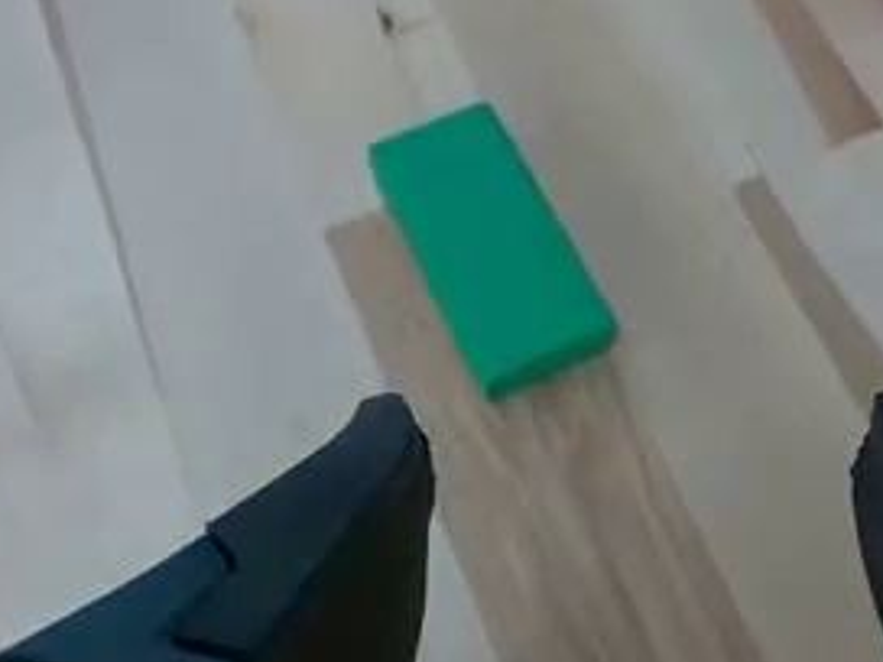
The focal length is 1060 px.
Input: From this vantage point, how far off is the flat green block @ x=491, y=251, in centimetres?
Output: 21.9
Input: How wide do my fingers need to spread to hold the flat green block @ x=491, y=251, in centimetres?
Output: 3.0
